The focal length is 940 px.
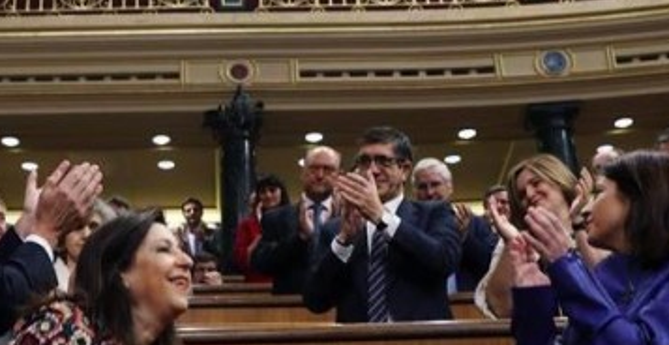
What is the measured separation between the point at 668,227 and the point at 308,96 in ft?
18.8

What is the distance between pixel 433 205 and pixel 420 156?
575cm

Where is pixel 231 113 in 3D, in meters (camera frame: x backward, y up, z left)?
(-7.10, 0.45, 0.78)

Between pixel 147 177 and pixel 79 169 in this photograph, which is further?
pixel 147 177

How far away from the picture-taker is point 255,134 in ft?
23.5

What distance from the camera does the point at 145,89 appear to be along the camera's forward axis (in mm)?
7146

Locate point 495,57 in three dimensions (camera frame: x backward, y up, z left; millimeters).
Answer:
(-7237, 889, -1245)

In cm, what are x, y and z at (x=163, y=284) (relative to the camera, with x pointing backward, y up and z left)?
(-171, -20, 31)

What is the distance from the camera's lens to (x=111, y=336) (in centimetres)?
163

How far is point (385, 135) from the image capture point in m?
2.95

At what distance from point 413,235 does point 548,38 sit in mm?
4964

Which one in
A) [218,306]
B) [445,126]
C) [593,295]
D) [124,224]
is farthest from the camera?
[445,126]

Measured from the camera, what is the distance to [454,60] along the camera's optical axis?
724cm

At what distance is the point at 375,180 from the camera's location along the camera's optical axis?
289cm

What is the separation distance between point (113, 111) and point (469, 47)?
278cm

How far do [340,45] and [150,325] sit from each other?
5657 millimetres

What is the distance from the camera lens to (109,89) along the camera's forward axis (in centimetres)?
711

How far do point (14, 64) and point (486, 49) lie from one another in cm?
359

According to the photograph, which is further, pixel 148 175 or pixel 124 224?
pixel 148 175

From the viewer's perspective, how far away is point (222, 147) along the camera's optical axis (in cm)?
723

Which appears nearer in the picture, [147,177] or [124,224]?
[124,224]

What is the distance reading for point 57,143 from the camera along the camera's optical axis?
7804mm

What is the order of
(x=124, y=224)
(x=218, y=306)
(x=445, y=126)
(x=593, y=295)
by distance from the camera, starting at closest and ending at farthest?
1. (x=593, y=295)
2. (x=124, y=224)
3. (x=218, y=306)
4. (x=445, y=126)
